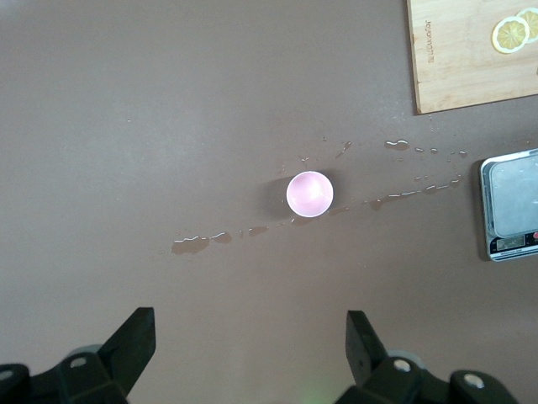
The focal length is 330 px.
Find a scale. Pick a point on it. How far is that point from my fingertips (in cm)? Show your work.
Where the fingertips would meet: pixel (251, 328), depth ≈ 16.4 cm
Scale: pixel (508, 176), depth ≈ 58.6 cm
Forward = object depth - fingertip depth = 58.6 - 16.4 = 42.2 cm
Right of the fingertips ≈ 44.1 cm
Down from the fingertips ≈ -11.5 cm
Distance = √(forward² + right² + down²) = √(42.2² + 44.1² + (-11.5)²) = 62.1 cm
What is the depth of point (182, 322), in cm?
66.5
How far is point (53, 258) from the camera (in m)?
0.637
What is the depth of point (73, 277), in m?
0.645
